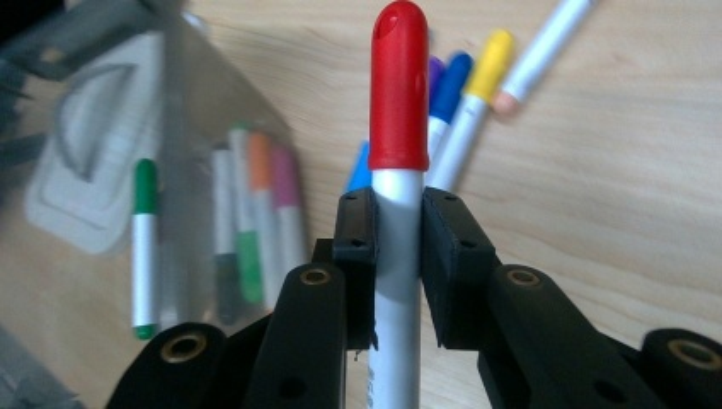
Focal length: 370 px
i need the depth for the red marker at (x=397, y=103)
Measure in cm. Roughly 9.4 centimeters.
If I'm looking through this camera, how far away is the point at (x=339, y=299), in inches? 2.6 inches.
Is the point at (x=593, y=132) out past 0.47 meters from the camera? no
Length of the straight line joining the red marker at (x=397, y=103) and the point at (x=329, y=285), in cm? About 5.0 centimeters apart.
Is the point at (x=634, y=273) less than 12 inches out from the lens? yes
